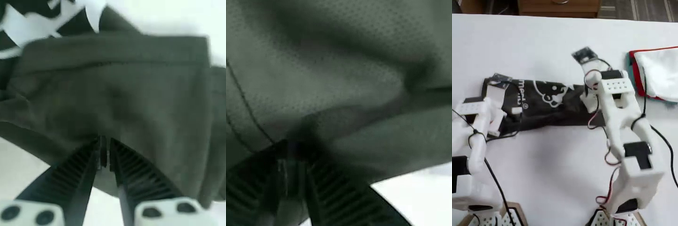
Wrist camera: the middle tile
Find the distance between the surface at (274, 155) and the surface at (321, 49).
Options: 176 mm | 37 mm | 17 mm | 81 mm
37 mm
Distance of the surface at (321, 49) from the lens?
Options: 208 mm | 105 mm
105 mm
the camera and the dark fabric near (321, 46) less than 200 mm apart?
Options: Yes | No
Yes
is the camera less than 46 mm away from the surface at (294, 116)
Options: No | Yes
No
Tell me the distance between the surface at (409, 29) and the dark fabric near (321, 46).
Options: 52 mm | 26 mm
26 mm
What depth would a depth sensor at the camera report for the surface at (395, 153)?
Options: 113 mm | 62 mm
113 mm
